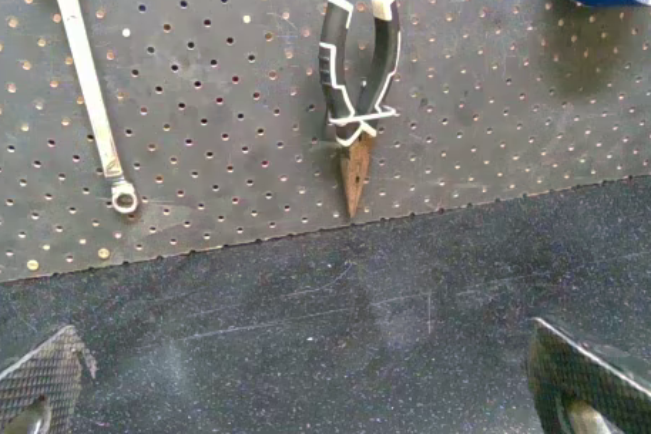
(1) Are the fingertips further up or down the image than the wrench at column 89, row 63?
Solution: In the image, the fingertips appear further down.
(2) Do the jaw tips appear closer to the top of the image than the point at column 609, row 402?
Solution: Yes.
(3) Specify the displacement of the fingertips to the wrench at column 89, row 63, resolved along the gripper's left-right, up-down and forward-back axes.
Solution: The move is 0.141 meters to the left, 0.010 meters up and 0.212 meters forward.
